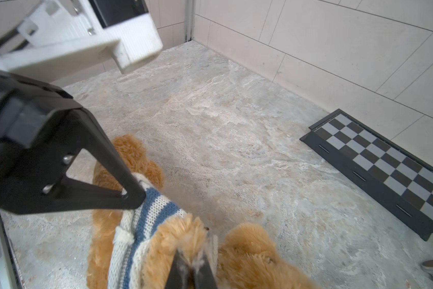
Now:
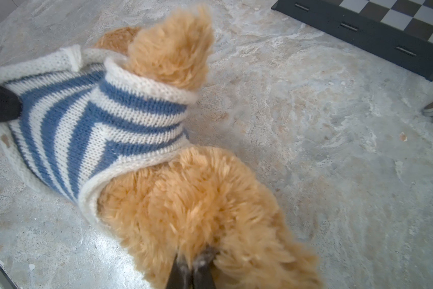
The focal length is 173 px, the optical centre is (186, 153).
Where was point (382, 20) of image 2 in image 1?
[384, 182]
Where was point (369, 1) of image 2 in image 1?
[374, 164]
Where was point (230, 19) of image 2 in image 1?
[268, 137]
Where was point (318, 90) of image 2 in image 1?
[336, 218]
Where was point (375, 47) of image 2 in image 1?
[379, 198]
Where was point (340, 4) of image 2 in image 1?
[353, 159]
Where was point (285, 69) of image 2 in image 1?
[309, 190]
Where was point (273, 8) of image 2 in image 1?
[301, 139]
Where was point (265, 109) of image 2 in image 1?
[293, 220]
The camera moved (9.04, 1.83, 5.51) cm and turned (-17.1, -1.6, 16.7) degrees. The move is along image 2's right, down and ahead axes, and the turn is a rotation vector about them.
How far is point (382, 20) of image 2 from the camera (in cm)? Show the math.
Match in image 1: (384, 182)
Lens distortion: small, but non-square pixels can throw off triangulation
Depth by eye ≈ 22.9 cm
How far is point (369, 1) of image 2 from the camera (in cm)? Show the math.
Match in image 1: (374, 164)
Lens distortion: small, but non-square pixels can throw off triangulation
Depth by eye ≈ 24.2 cm
